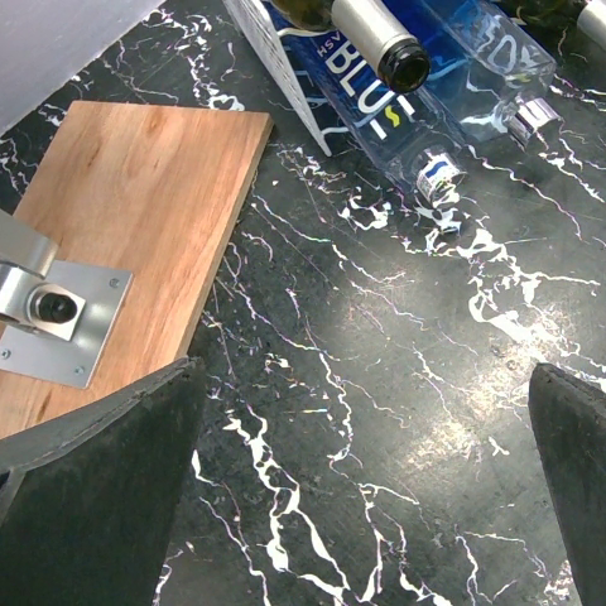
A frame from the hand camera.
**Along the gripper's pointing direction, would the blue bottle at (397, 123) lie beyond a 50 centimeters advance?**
No.

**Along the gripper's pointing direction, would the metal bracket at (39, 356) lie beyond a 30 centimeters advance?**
No.

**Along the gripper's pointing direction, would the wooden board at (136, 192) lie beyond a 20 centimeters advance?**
Yes.

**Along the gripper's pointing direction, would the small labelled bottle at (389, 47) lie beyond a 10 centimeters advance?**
Yes.

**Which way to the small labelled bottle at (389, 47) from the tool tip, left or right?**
Right.

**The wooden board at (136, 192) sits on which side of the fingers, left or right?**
Left.

